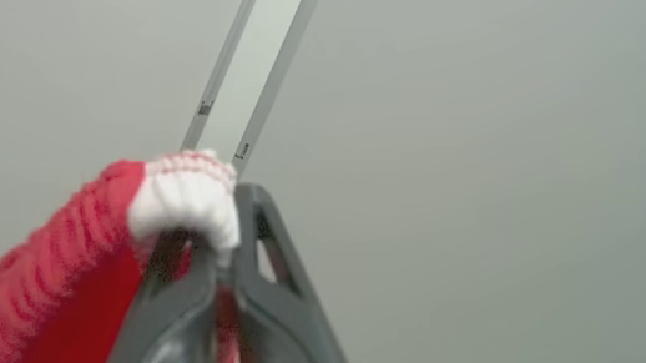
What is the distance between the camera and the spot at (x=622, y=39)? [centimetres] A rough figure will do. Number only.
82
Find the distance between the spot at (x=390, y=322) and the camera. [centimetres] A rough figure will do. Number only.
90
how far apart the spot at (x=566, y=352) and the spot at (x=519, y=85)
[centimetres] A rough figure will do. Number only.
36
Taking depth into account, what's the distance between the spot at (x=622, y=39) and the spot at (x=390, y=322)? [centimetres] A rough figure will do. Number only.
48
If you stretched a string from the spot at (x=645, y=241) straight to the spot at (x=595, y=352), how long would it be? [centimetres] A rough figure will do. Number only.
16
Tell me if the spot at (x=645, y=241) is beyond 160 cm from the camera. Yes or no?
No
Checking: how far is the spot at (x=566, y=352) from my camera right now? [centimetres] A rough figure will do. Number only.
87
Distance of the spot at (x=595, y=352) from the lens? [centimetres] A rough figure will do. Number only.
86
